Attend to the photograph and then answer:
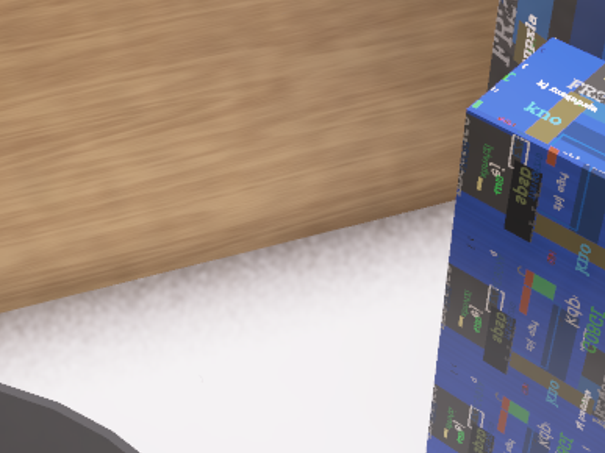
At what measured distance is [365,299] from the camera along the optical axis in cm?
47.7

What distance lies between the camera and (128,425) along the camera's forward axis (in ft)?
1.429

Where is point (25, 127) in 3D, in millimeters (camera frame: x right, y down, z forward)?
(-91, -33, 417)

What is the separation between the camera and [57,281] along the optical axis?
1.544 feet

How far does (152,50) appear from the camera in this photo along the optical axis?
41.4 centimetres

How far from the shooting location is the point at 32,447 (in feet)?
1.280

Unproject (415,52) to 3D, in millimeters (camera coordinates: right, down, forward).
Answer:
(40, -62, 453)

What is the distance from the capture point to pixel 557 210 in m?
0.311

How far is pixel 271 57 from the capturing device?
43.2 centimetres

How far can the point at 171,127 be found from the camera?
0.439 meters

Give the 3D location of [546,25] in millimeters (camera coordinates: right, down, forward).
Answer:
(70, -57, 365)

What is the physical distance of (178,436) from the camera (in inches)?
17.03
